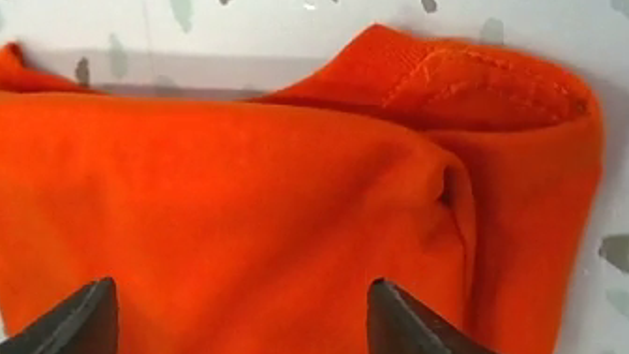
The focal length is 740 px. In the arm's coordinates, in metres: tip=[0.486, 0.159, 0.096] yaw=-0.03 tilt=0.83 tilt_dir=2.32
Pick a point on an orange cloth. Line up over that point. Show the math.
Orange cloth: at (433, 167)
Spot straight below the gripper: (389, 213)
Gap right in the picture ≈ 0.014 m
Gap up in the picture ≈ 0.015 m
Picture right, in the arm's axes = (cos(yaw), sin(yaw)) = (cos(-0.03), sin(-0.03)) = (1.000, -0.030)
Picture up, in the arm's axes = (-sin(yaw), cos(yaw)) = (0.030, 1.000)
Move = gap right × picture right + gap up × picture up = 0.014 × (1.000, -0.030) + 0.015 × (0.030, 1.000) = (0.014, 0.015) m
Target = tip + move = (0.486, 0.159) + (0.014, 0.015) = (0.500, 0.174) m
Length of the move = √(0.014² + 0.015²) = 0.021 m
Lined up already (within 0.02 m)? 0.021 ≥ 0.02, so no
